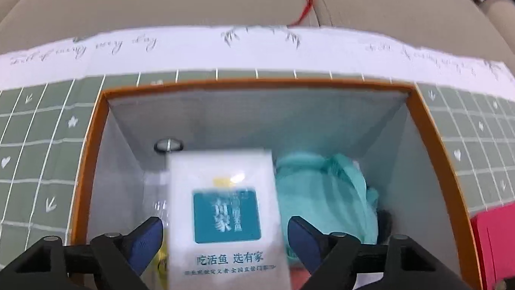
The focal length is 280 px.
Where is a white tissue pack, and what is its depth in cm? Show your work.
Location: (224, 235)
Opposite edges: (169, 228), (280, 225)
Span in the image = sqrt((280 - 169)^2 + (228 - 225)^2) = 111 px
Physical span: about 5.3 cm
Distance from the camera = focal length * physical span / span in the image = 280 * 5.3 / 111 = 13.4 cm
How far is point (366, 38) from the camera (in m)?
0.36
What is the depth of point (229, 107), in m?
0.17
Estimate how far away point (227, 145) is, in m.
0.21
